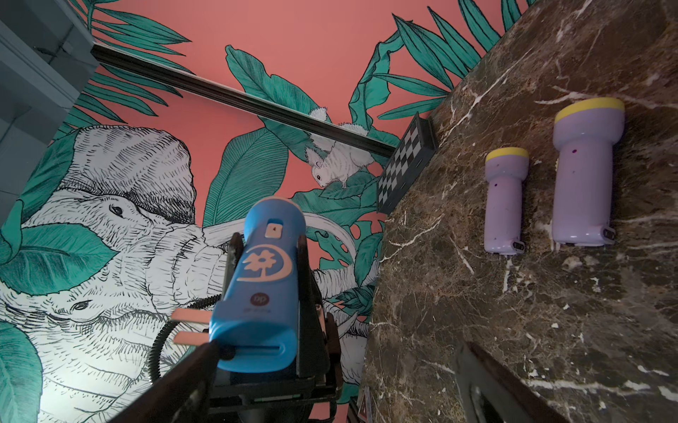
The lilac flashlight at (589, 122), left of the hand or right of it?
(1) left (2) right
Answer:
(2) right
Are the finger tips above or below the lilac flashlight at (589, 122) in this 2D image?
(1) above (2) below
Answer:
(2) below
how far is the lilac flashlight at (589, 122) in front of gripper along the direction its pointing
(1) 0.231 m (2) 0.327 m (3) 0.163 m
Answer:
(3) 0.163 m
